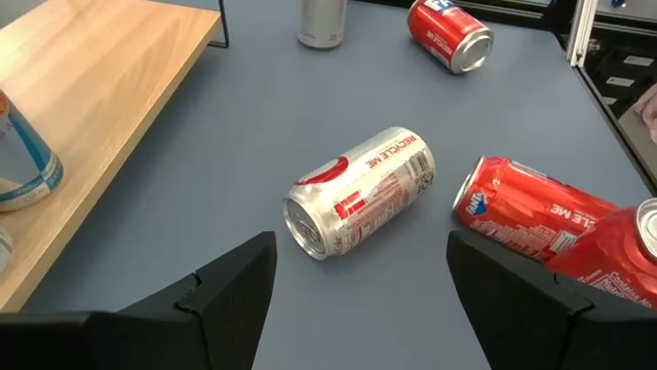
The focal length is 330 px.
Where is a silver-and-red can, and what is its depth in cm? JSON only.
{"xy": [358, 192], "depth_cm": 23.2}
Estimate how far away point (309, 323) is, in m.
0.230
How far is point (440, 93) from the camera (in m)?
0.421
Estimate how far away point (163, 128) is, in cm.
33.6
